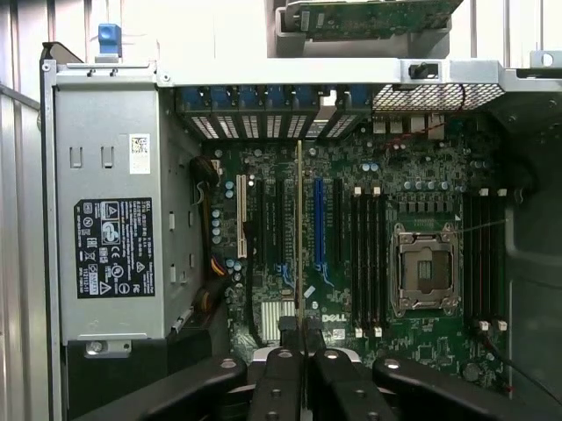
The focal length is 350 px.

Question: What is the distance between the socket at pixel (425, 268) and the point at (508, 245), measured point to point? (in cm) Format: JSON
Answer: {"estimate_cm": 9.8}

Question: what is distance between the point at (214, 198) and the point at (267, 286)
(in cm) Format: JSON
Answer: {"estimate_cm": 11.1}

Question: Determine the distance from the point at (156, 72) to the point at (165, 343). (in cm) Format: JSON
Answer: {"estimate_cm": 17.7}

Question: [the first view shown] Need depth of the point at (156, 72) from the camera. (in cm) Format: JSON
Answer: {"estimate_cm": 22.3}

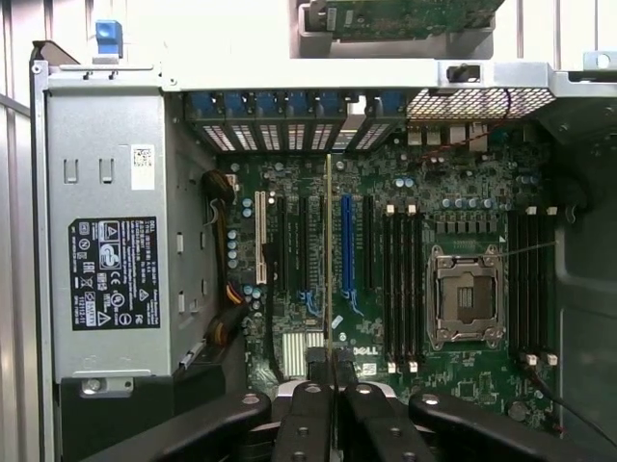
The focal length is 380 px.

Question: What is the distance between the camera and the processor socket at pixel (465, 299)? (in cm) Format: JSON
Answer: {"estimate_cm": 37.2}

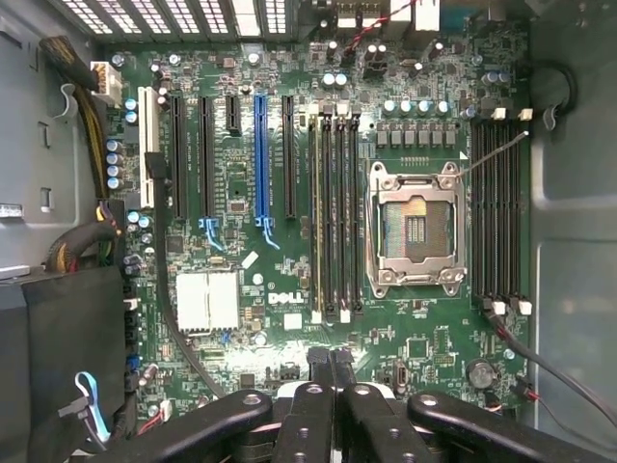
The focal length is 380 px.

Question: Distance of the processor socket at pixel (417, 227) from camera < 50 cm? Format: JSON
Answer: {"estimate": true}

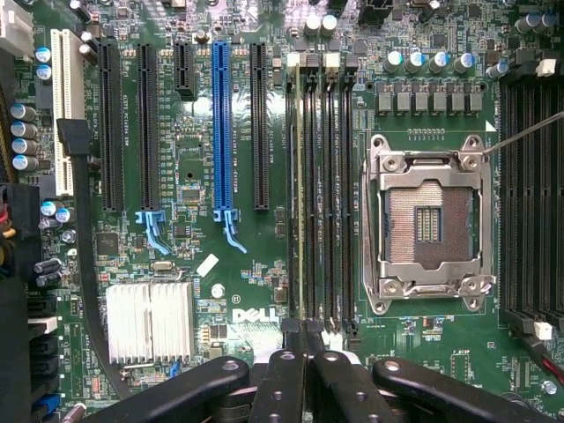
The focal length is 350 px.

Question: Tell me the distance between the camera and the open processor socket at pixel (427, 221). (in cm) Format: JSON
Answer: {"estimate_cm": 20.0}

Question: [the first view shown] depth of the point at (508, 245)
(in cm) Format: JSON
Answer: {"estimate_cm": 38.1}

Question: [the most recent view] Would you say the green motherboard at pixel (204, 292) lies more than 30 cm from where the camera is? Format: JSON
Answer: {"estimate": false}

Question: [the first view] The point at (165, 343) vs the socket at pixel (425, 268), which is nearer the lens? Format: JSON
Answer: {"estimate": "point at (165, 343)"}

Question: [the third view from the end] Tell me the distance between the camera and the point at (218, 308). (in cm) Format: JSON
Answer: {"estimate_cm": 36.1}

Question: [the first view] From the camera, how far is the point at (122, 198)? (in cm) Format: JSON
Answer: {"estimate_cm": 22.4}

